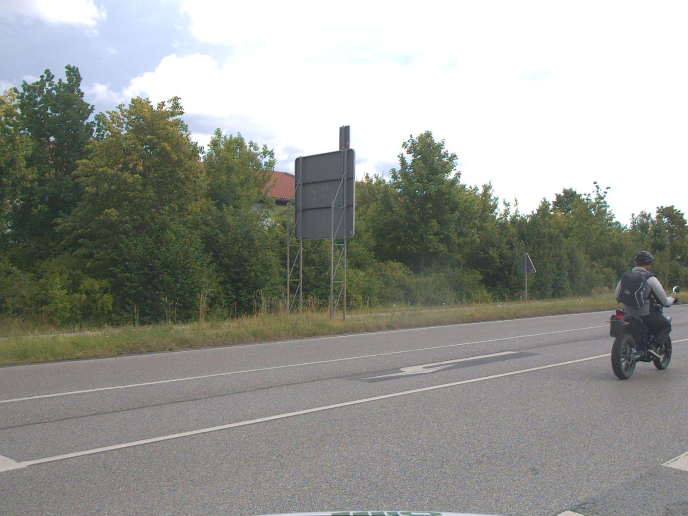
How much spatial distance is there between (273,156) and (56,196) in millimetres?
10092

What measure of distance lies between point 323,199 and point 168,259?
5.59m

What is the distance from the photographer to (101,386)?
989cm

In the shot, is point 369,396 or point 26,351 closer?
point 369,396

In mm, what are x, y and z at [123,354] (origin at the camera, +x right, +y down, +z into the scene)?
(-4345, 1809, 13722)

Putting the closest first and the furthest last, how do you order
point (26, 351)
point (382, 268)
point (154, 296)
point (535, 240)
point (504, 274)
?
point (26, 351)
point (154, 296)
point (382, 268)
point (504, 274)
point (535, 240)

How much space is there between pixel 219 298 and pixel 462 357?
13380 mm

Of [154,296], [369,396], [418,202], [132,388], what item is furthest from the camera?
[418,202]

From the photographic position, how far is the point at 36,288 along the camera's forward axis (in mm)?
23009

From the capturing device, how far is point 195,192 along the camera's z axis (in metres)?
28.7

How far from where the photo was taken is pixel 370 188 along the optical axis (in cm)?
3834

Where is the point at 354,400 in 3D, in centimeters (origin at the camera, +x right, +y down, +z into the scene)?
(13, 163, 835)

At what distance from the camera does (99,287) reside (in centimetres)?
2151

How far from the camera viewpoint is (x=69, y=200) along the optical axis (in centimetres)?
2775

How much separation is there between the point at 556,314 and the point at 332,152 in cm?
1028

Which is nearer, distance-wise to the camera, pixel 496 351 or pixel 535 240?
pixel 496 351

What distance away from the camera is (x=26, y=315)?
70.5 ft

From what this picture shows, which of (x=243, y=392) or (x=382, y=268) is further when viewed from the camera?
(x=382, y=268)

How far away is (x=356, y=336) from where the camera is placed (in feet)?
56.1

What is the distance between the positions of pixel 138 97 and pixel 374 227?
535 inches

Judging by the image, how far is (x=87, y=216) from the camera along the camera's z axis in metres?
27.9

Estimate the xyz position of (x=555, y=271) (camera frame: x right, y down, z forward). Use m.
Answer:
(12.37, 0.74, 40.54)

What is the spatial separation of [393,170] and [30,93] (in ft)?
56.9
